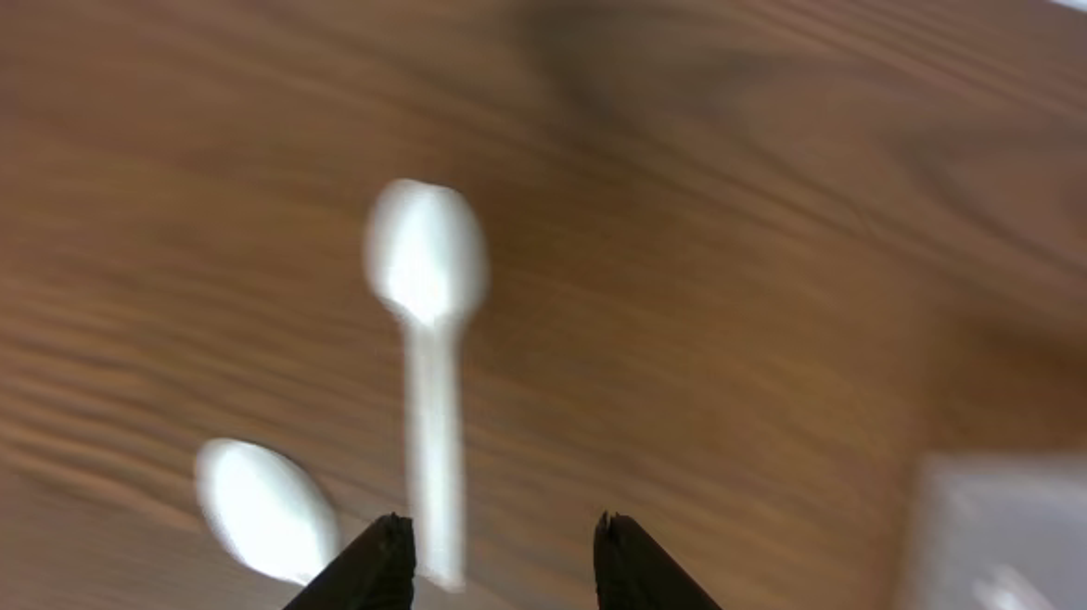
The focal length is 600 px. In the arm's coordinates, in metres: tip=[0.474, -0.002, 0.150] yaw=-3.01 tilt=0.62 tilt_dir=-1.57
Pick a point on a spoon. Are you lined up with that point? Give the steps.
Spoon: at (425, 247)
Where the gripper would land, going straight down: (458, 473)
Gap right in the image ≈ -0.016 m
Gap up in the image ≈ 0.097 m
Image right, in the arm's axes = (cos(yaw), sin(yaw)) = (cos(-3.01), sin(-3.01)) = (-0.991, -0.131)
Image up, in the arm's axes = (-sin(yaw), cos(yaw)) = (0.131, -0.991)
Move = gap right × image right + gap up × image up = -0.016 × (-0.991, -0.131) + 0.097 × (0.131, -0.991) = (0.029, -0.094) m
Target = tip + move = (0.474, -0.002) + (0.029, -0.094) = (0.503, -0.096) m
Distance to move = √(0.029² + (-0.094)²) = 0.098 m
Lined up (within 0.02 m)? 0.098 ≥ 0.02, so no
